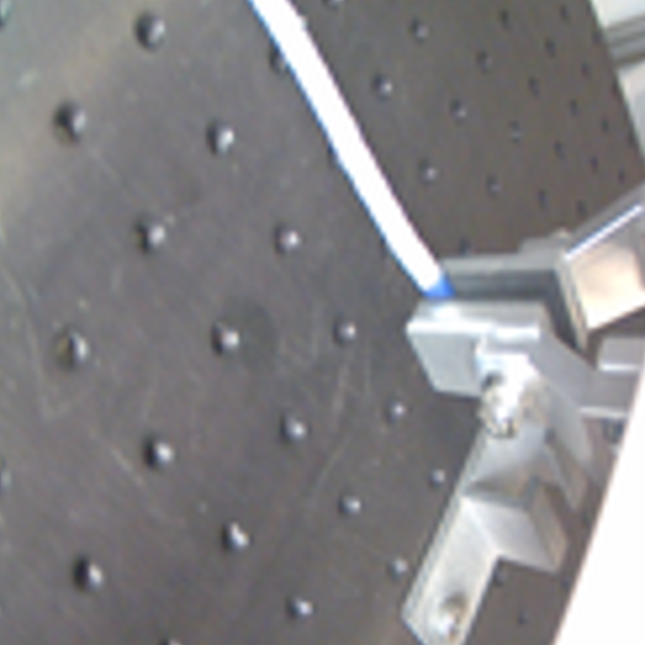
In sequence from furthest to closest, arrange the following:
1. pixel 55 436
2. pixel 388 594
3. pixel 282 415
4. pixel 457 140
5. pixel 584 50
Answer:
pixel 584 50
pixel 457 140
pixel 388 594
pixel 282 415
pixel 55 436

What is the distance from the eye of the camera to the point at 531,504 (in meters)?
0.15

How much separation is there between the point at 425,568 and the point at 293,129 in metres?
0.10

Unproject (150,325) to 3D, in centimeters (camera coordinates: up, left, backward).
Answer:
(0.0, 3.6, -11.4)

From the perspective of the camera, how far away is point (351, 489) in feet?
0.48

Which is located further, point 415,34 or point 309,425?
point 415,34

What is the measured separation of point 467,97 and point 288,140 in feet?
0.25

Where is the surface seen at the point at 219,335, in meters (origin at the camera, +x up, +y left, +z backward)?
(-0.002, 0.024, -0.126)

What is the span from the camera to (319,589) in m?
0.14

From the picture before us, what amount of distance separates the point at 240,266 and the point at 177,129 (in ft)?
0.09

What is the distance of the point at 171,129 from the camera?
11.7 centimetres

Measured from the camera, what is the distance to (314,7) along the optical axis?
14.1 cm

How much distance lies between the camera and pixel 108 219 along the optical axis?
10.8cm

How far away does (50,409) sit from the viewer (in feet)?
0.33

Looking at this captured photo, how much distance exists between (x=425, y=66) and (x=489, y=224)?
0.05m

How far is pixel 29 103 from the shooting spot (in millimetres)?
98

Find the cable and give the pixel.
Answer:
(341, 129)

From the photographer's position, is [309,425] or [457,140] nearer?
[309,425]
